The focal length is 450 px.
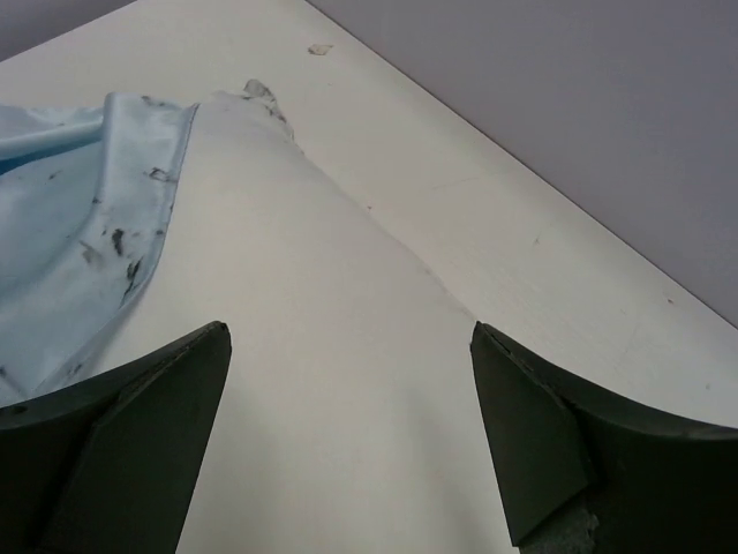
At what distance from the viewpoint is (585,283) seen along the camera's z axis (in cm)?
43.3

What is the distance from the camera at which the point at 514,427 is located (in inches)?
4.27

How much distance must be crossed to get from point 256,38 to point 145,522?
65.8 centimetres

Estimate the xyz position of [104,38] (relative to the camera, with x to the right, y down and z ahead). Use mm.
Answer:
(-368, -340, 619)

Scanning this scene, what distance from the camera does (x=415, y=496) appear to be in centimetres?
35.0

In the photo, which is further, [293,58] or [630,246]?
[293,58]

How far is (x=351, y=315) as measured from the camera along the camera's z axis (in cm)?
42.1

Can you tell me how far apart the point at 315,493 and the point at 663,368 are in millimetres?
317

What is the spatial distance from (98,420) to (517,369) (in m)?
0.09

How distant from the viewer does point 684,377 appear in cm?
38.9

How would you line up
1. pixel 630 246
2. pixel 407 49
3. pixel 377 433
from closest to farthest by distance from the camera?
pixel 377 433, pixel 630 246, pixel 407 49

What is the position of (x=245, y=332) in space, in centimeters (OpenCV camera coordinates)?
(-11.4, 4.5, 41.4)

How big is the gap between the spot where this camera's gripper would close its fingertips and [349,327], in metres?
0.27

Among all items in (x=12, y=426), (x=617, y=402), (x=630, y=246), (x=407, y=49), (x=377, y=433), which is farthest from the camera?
(x=407, y=49)

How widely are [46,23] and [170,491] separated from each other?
78.1 cm

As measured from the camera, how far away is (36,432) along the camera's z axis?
64mm

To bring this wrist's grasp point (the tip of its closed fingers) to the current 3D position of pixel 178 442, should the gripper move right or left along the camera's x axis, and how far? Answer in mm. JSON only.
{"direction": "left", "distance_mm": 41}

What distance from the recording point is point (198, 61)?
59.4 cm

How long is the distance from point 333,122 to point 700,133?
36.3 centimetres

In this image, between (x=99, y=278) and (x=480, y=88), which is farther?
(x=480, y=88)

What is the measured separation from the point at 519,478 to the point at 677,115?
0.37 metres

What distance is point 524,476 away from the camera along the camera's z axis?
10.2cm

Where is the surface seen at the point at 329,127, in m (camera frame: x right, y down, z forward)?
(-0.048, -0.185, 0.534)

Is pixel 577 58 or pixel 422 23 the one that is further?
pixel 422 23

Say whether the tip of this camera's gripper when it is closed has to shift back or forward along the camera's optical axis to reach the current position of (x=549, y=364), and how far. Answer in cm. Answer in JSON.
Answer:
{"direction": "back", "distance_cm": 4.2}

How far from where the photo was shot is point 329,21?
63.3 centimetres

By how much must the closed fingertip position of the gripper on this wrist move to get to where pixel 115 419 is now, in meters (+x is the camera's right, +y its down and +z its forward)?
(-0.041, 0.009, -0.067)
